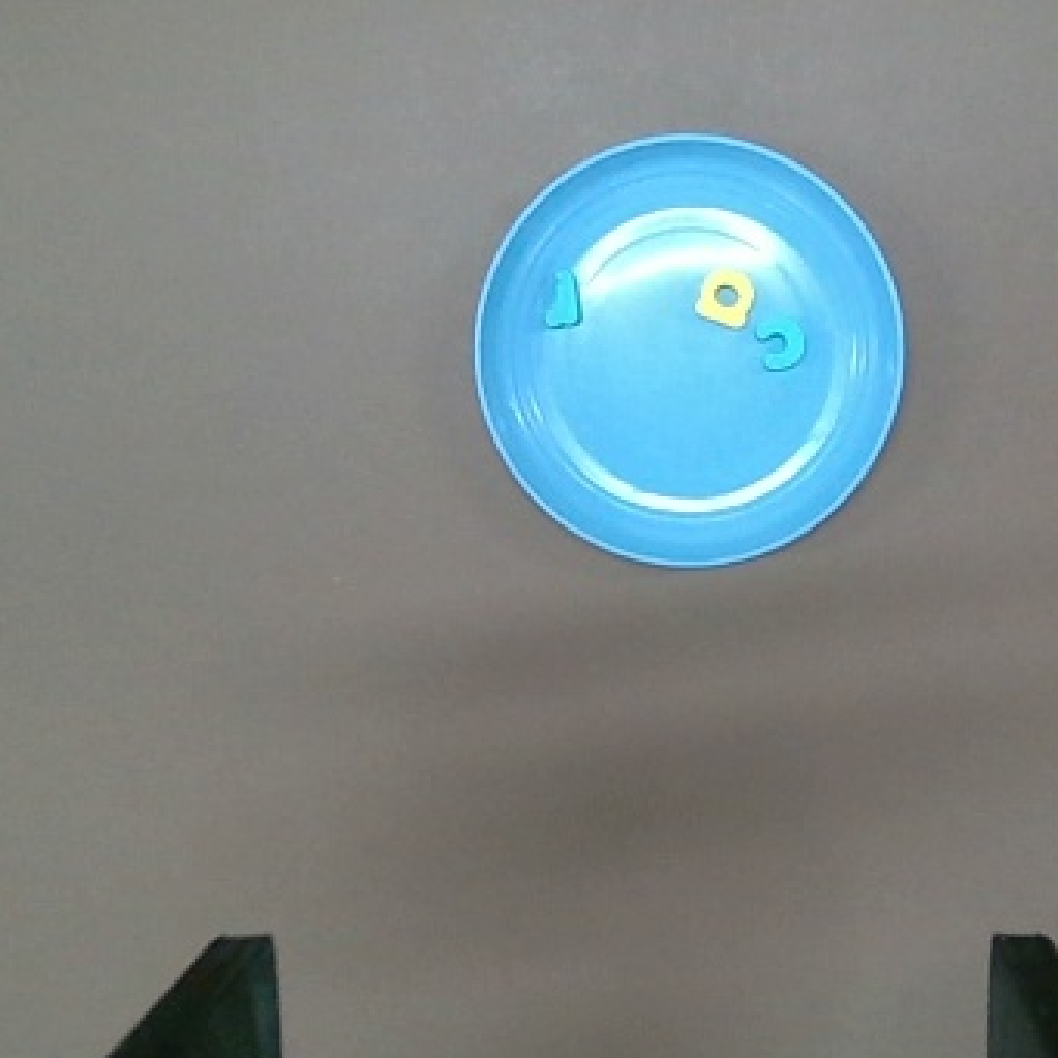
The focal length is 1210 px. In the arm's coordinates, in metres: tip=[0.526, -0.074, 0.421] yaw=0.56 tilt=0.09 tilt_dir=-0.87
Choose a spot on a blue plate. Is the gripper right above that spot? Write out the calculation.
Blue plate: at (674, 448)
Going straight down, the gripper lands at: (681, 479)
Error right in the image ≈ -0.003 m
Error up in the image ≈ 0.015 m
Image right, in the arm's axes = (cos(yaw), sin(yaw)) = (cos(0.56), sin(0.56)) = (0.847, 0.531)
Image up, in the arm's axes = (-sin(yaw), cos(yaw)) = (-0.531, 0.847)
Move = error right × image right + error up × image up = -0.003 × (0.847, 0.531) + 0.015 × (-0.531, 0.847) = (-0.011, 0.011) m
Target = tip + move = (0.526, -0.074) + (-0.011, 0.011) = (0.515, -0.063) m
Distance to move = √((-0.011)² + 0.011²) = 0.016 m
Lined up (within 0.02 m)? 0.016 < 0.02, so yes
